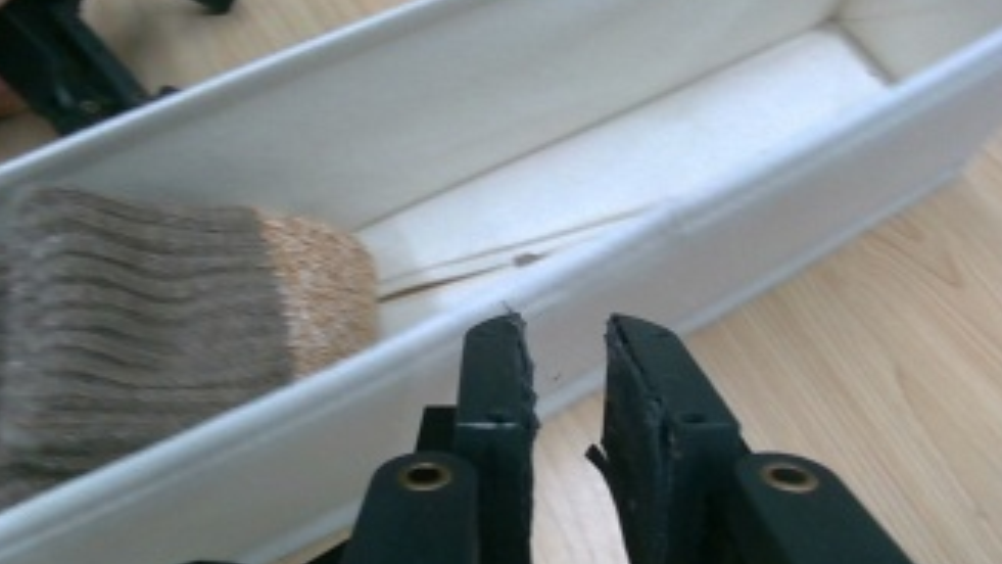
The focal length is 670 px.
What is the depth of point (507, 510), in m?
0.081
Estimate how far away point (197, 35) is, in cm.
34.7
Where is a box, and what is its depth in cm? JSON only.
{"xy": [595, 136], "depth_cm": 29.8}
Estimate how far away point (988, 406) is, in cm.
25.6
